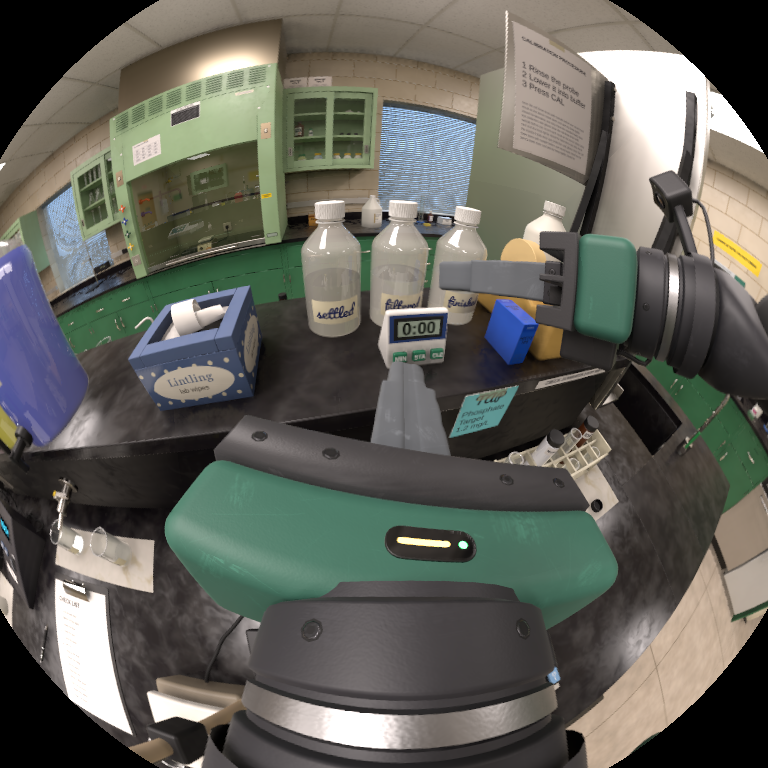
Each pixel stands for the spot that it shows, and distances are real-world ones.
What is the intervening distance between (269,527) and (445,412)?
304 mm

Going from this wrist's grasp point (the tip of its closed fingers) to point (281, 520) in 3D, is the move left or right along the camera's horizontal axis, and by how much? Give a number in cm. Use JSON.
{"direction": "left", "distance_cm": 3.4}

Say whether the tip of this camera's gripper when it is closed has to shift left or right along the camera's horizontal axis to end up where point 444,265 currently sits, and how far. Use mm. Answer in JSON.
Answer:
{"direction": "right", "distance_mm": 36}

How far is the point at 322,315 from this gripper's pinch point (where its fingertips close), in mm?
164

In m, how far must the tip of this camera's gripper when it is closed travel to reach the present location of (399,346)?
0.098

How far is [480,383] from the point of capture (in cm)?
28.1

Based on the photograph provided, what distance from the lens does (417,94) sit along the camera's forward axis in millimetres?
1462

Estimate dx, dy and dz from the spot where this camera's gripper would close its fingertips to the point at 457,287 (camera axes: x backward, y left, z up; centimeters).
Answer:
(-1.5, -4.5, 7.4)

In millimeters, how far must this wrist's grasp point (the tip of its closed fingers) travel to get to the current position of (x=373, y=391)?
83

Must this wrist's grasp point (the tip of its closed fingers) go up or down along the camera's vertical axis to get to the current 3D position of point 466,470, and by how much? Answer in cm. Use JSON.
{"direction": "down", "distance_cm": 2.8}

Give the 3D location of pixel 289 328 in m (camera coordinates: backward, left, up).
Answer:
(-0.340, 0.127, 0.075)

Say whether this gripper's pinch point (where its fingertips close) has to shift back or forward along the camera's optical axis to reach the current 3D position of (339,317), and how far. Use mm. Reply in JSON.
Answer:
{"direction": "forward", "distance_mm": 120}

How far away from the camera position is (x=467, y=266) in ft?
0.610

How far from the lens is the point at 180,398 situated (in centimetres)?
22.2

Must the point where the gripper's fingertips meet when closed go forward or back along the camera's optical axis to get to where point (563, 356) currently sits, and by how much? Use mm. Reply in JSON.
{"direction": "back", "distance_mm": 47}

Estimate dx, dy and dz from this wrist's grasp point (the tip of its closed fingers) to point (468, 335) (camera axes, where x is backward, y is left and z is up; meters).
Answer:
(-0.163, -0.101, 0.062)

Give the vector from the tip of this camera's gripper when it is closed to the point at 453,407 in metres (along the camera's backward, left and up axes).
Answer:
(-0.097, -0.061, -0.029)

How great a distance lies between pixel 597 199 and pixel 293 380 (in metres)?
0.653

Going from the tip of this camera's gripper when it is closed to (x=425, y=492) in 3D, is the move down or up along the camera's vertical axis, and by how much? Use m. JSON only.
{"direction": "down", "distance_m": 0.030}

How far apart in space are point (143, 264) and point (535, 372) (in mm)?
2447
